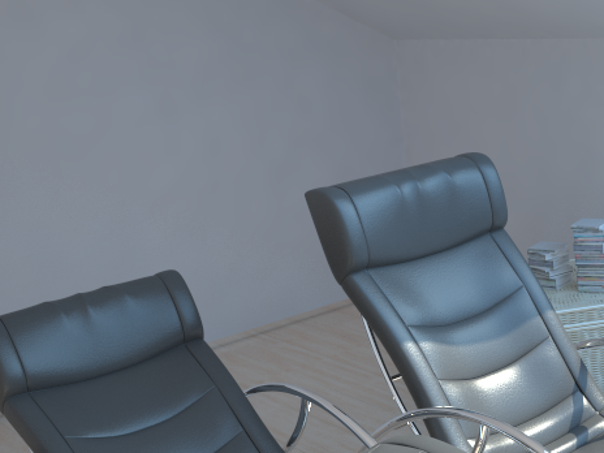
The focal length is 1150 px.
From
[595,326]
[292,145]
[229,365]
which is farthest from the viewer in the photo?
[292,145]

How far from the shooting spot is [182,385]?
12.9ft

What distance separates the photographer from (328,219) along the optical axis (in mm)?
3774

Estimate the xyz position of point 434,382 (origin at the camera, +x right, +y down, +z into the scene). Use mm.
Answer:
(416, 489, 3635)

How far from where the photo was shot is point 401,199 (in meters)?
3.88

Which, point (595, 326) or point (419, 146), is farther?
point (419, 146)

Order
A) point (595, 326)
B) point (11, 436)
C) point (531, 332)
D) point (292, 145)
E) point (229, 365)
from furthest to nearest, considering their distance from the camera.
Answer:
point (292, 145) > point (229, 365) > point (11, 436) > point (595, 326) > point (531, 332)

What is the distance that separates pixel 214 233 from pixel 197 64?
906 millimetres

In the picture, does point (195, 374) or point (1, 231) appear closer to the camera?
point (195, 374)

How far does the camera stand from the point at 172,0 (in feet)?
19.5

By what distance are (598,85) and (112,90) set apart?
7.89 ft

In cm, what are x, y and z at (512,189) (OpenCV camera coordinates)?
(114, -20, 621)

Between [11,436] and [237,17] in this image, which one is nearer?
[11,436]

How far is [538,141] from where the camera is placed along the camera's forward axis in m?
5.96

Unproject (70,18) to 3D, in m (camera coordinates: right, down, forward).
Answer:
(-1.11, -1.01, 5.67)

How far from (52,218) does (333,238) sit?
237 centimetres

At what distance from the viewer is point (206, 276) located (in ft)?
20.6

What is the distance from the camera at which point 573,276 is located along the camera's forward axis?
5091mm

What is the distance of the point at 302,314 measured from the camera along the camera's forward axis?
665 centimetres

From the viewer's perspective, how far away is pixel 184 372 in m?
3.97

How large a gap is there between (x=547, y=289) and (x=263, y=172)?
2001 mm

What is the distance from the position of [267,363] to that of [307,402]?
234 centimetres

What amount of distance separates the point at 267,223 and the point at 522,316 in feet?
8.88
